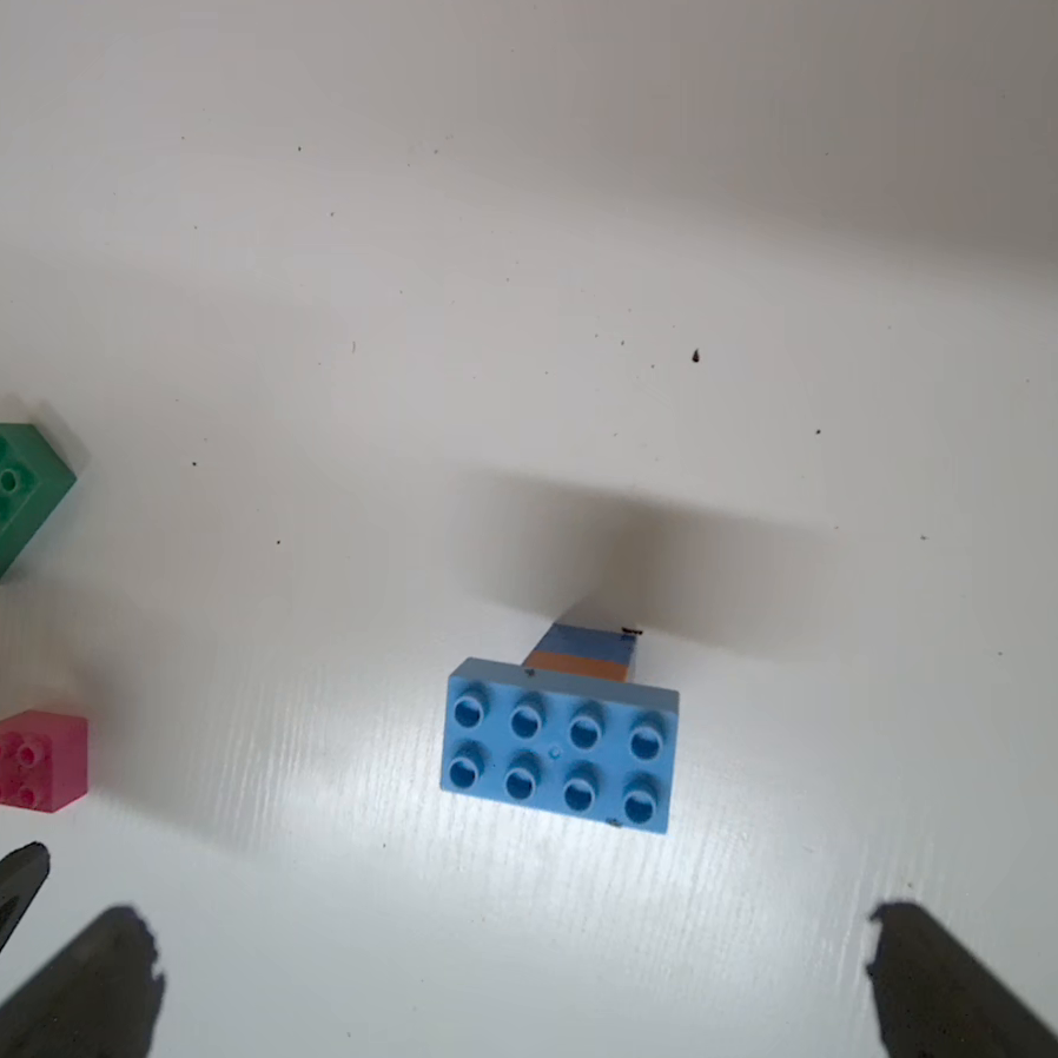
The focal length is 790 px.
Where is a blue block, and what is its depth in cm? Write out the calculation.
Location: (556, 741)
Edge pixels: (446, 726), (672, 762)
Span in the image = sqrt((672 - 446)^2 + (762 - 726)^2) = 229 px
Physical span: about 6.1 cm
Distance from the camera = focal length * physical span / span in the image = 790 * 6.1 / 229 = 21.0 cm
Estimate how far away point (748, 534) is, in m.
0.273
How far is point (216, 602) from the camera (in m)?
0.318
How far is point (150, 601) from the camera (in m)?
0.325
